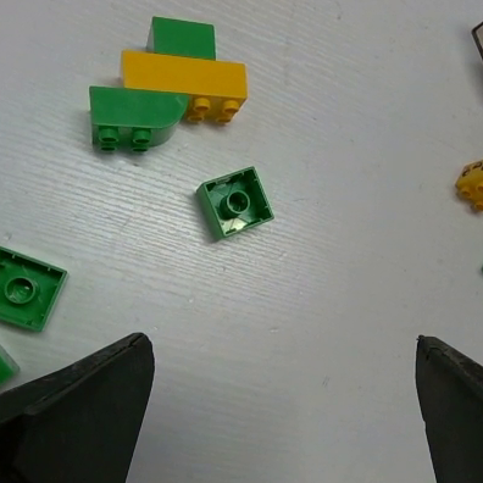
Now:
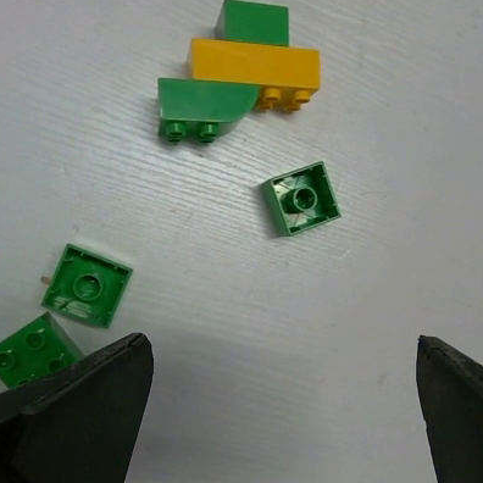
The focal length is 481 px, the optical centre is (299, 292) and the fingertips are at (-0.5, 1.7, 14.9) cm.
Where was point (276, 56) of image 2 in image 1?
[204, 68]
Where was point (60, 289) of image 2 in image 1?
out of view
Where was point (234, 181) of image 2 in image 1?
[169, 189]
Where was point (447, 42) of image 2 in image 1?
[365, 63]
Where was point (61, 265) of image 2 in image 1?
out of view
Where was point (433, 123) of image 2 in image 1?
[358, 136]
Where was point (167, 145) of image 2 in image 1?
[102, 155]
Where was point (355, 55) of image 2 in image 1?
[281, 73]
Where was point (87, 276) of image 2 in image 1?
[18, 278]
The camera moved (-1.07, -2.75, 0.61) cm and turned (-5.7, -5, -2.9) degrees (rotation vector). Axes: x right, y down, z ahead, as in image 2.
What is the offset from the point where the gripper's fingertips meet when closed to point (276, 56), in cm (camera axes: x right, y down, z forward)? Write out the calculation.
Same point in image 1: (204, 68)
Lens distortion: small
Without the rotation = (204, 68) rotated by (5.7, 5, 2.9) degrees = (256, 6)
Parallax in y = 6 - 56 = -50 px
Pixels from centre = 6 - 292 = -286 px
Depth = (focal length * move down - pixels from centre * move ahead) / parallax = (481 * (-2.75) - (-286) * 0.61) / (-50) = (-1322.75 - (-174.46)) / (-50) = -1148.29 / (-50) = 23.0 cm
Right of the camera = (x - centre x) * depth / focal length = (276 - 299) * 23.0 / 481 = -1.1 cm
Down from the camera = (y - centre y) * depth / focal length = (56 - 292) * 23.0 / 481 = -11.3 cm
From the fingertips = (right, down, depth) - fingertips = (-1.1, -11.3, 23.0) - (-0.5, 1.7, 14.9) = (-0.6, -13.0, 8.1) cm
Between the fingers? no
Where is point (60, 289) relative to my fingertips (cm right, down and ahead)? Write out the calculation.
Same point in image 1: out of view, so can't triangulate
Estimated depth: about 22.9 cm
Right of the camera = (x - centre x) * depth / focal length = (60 - 299) * 22.9 / 481 = -11.4 cm
Down from the camera = (y - centre y) * depth / focal length = (289 - 292) * 22.9 / 481 = -0.1 cm
From the fingertips = (right, down, depth) - fingertips = (-11.4, -0.1, 22.9) - (-0.5, 1.7, 14.9) = (-10.9, -1.8, 8.0) cm
Between the fingers? no
